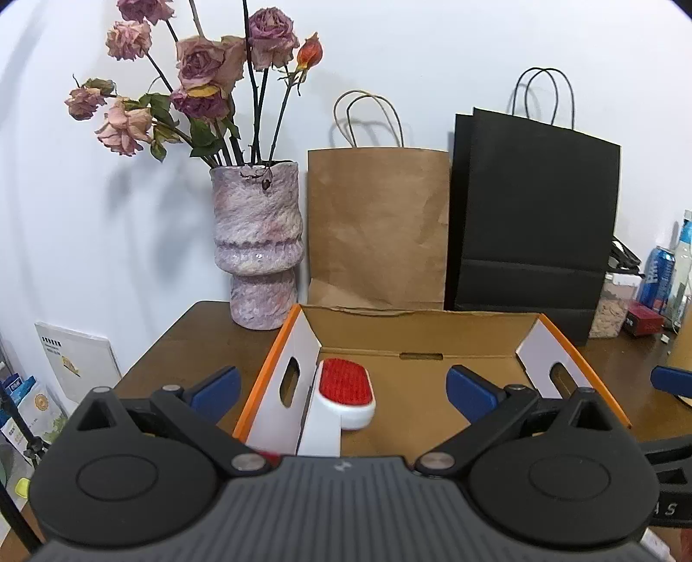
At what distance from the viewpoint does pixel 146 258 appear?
574mm

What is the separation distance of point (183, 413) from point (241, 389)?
29.8cm

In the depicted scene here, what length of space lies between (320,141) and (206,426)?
18.72 inches

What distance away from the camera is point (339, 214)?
457 millimetres

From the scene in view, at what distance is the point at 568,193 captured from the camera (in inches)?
13.85

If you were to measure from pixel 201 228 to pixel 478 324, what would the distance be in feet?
1.59

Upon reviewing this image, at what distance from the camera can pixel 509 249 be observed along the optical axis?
1.287 ft

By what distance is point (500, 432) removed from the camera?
0.07m

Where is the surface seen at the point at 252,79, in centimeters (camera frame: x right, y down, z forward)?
(-10.2, -23.1, 29.2)

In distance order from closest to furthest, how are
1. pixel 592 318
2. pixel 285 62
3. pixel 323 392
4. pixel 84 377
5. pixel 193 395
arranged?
1. pixel 193 395
2. pixel 323 392
3. pixel 285 62
4. pixel 592 318
5. pixel 84 377

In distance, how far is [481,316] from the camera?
0.39 meters

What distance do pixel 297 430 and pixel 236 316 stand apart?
0.24 m

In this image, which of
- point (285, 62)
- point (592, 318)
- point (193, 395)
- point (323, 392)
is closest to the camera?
point (193, 395)

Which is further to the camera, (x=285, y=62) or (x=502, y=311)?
(x=502, y=311)

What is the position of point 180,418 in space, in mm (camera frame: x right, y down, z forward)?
(-44, 35, 73)

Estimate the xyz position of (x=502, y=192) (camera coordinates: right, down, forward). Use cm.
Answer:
(20.4, -12.4, 36.8)

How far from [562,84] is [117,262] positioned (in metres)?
0.95

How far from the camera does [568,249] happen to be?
0.38 meters

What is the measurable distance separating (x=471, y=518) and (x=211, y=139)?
449 mm

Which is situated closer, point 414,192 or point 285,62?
point 285,62

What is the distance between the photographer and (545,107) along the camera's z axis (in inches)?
15.79

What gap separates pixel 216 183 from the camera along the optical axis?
15.28 inches

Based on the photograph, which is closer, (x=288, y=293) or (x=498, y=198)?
(x=498, y=198)
